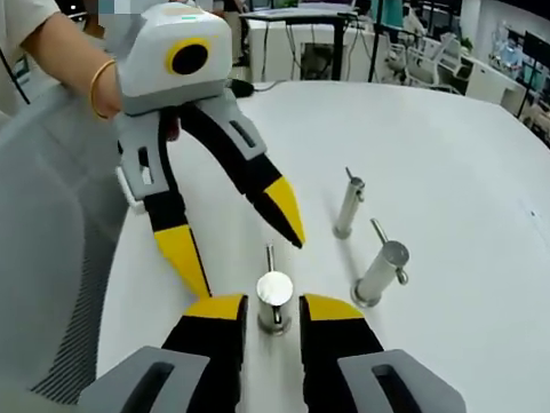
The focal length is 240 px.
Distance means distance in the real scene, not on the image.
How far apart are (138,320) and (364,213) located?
23.4cm

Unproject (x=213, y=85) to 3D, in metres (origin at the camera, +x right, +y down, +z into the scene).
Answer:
(-0.042, -0.082, 0.146)

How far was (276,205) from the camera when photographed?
0.158 meters

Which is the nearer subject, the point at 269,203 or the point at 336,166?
the point at 269,203

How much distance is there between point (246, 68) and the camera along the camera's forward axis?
10.178 ft

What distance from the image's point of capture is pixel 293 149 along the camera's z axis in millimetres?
318

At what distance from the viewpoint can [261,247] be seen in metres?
0.213

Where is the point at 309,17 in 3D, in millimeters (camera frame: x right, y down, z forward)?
(88, -450, 450)

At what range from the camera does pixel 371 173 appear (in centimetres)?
28.5

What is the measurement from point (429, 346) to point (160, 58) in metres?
0.271

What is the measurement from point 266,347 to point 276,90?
469mm

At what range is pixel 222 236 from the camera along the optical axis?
221 millimetres

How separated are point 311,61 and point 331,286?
89.46 inches

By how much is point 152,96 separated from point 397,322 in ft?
0.781

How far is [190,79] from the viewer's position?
0.127 meters

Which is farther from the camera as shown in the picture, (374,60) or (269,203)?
(374,60)

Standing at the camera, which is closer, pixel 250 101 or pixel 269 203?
pixel 269 203

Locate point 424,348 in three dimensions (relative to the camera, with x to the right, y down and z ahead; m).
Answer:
(0.120, 0.115, 0.142)

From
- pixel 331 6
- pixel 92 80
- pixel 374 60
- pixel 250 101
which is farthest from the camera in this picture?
pixel 374 60

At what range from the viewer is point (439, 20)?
3170 mm

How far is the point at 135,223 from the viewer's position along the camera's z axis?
0.227 metres

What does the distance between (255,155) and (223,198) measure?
104mm

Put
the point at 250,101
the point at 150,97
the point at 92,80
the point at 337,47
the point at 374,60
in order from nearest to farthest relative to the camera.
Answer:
the point at 150,97 → the point at 92,80 → the point at 250,101 → the point at 337,47 → the point at 374,60
